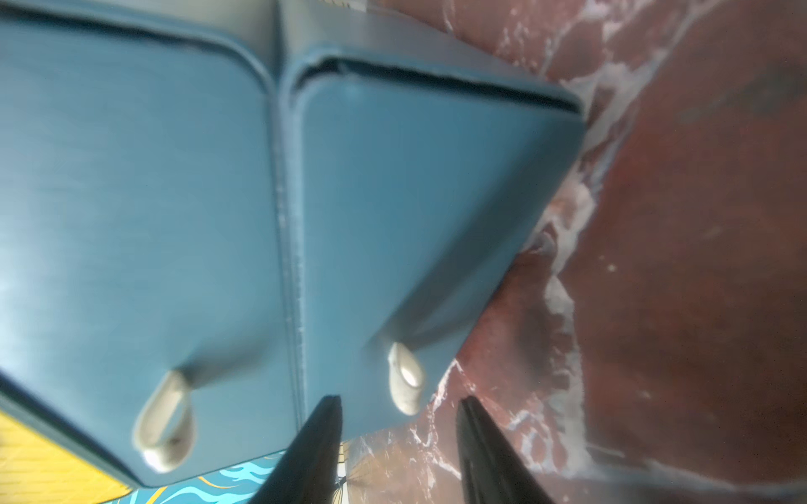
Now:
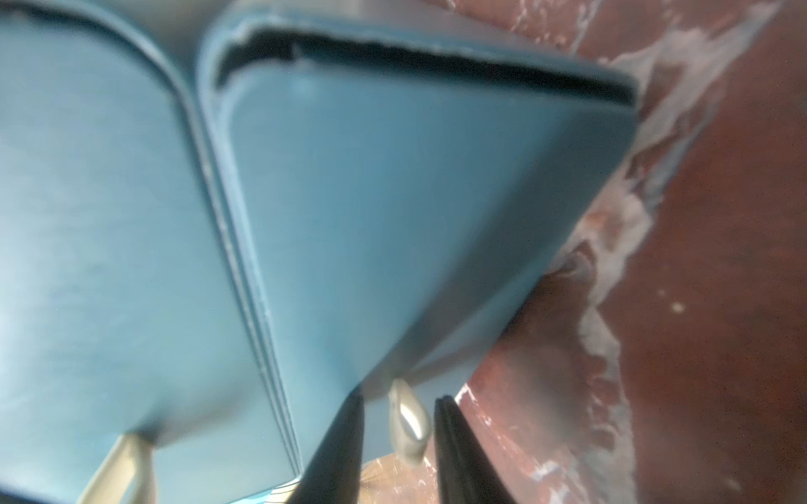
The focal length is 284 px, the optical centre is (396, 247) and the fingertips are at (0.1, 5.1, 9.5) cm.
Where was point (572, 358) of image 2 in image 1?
[539, 319]
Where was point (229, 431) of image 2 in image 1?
[253, 380]
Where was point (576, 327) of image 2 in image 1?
[543, 293]
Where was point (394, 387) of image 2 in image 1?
[394, 350]
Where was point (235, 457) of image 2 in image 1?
[252, 409]
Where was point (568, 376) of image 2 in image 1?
[536, 335]
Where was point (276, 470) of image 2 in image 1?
[285, 431]
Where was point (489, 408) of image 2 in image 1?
[474, 375]
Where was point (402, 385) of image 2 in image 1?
[401, 348]
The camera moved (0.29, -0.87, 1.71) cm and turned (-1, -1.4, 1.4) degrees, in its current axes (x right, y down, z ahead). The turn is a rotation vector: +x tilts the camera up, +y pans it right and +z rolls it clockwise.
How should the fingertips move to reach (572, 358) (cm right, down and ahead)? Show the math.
In image 1: (539, 319)
Lens distortion: small
With the camera's turn undone = (539, 319) rotated by (1, 1.4, -1.4) degrees = (549, 311)
Disparity in y = 311 - 358 = -47 px
Pixels from centre = 311 - 247 = 64 px
Depth = (focal length * move down - pixels from centre * move ahead) / disparity = (284 * (-0.87) - 64 * 1.71) / (-47) = (-247.08 - 109.44) / (-47) = -356.52 / (-47) = 7.6 cm
Right of the camera ≈ 4.7 cm
Down from the camera ≈ 2.8 cm
From the fingertips = (right, down, depth) - fingertips = (4.7, 2.8, 7.6) - (0.1, 5.1, 9.5) = (4.6, -2.3, -1.9) cm
Between the fingers? no
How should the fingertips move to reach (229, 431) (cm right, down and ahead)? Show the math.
In image 1: (253, 380)
Lens distortion: small
With the camera's turn undone = (253, 380) rotated by (1, 1.4, -1.4) degrees = (266, 376)
Disparity in y = 376 - 431 = -55 px
Pixels from centre = 376 - 247 = 129 px
Depth = (focal length * move down - pixels from centre * move ahead) / disparity = (284 * (-0.87) - 129 * 1.71) / (-55) = (-247.08 - 220.59) / (-55) = -467.67 / (-55) = 8.5 cm
Right of the camera ≈ -5.0 cm
Down from the camera ≈ 5.2 cm
From the fingertips = (right, down, depth) - fingertips = (-5.0, 5.2, 8.5) - (0.1, 5.1, 9.5) = (-5.1, 0.1, -1.0) cm
Between the fingers? no
